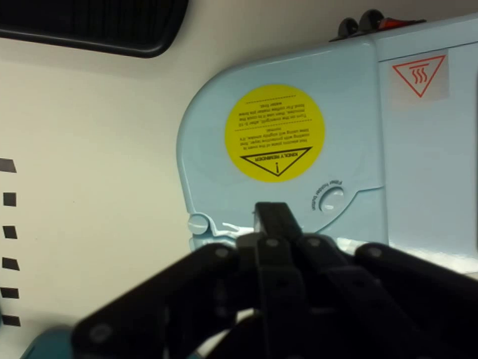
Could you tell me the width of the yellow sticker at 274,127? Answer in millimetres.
64 millimetres

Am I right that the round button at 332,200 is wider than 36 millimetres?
no

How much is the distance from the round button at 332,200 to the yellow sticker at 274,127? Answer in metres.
0.06 metres

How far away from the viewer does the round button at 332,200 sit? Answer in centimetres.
25 centimetres

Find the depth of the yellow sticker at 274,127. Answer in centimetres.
24 centimetres

